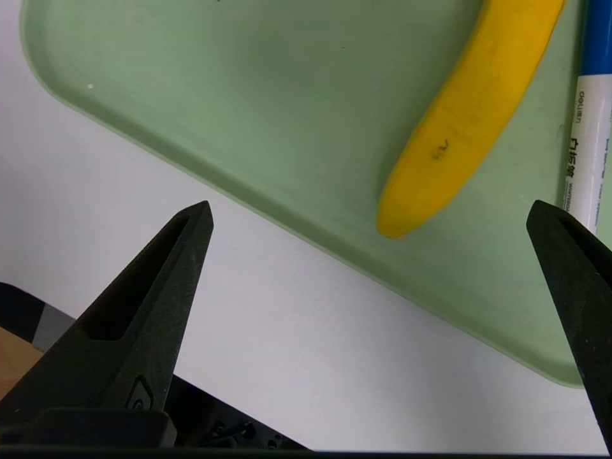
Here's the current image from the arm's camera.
How long would a straight line from point 404,239 to point 438,83 be, in inches? Answer: 3.3 in
If I'm looking through this camera, how far away is point 508,64, in inches? Answer: 6.3 in
How far off is point 148,393 from point 508,64, in inches? Answer: 6.7 in
depth from camera for point 0,264
(in inches) Answer: 11.7 in
Distance of point 512,415 from the lens, in inches? Answer: 9.7 in
closest to cam between point 148,393 and point 428,225? Answer: Point 148,393
